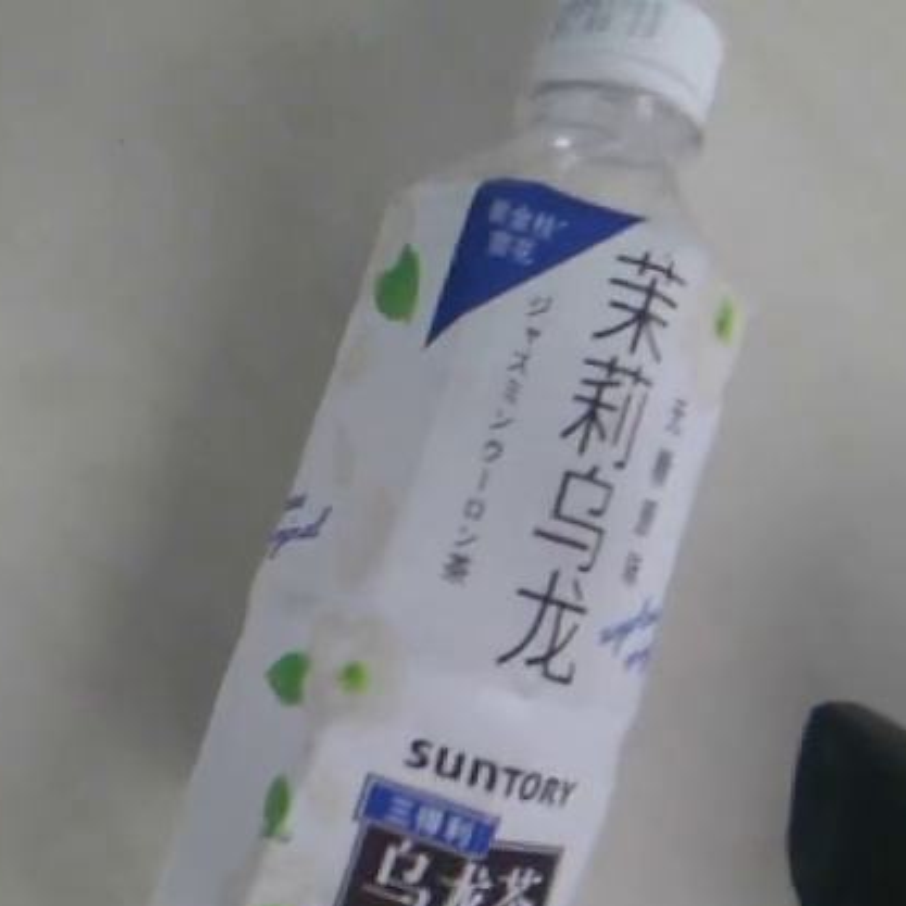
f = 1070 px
distance from fingertips to the bottle at <407, 772> = 3 cm
